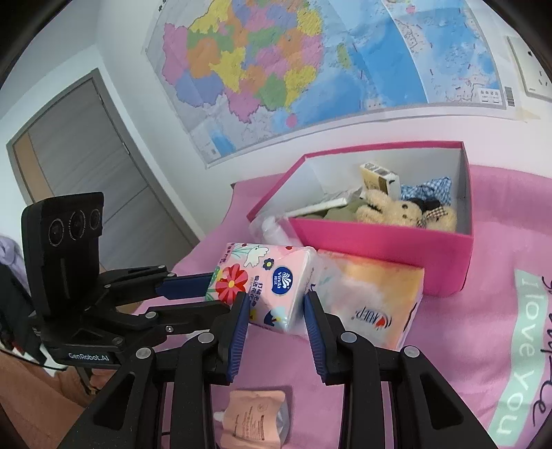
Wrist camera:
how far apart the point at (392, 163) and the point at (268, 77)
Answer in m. Approximately 0.293 m.
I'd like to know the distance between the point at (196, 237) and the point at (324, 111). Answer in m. Approximately 1.389 m.
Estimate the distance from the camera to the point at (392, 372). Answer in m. Approximately 0.059 m.
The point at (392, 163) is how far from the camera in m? Approximately 0.273 m.
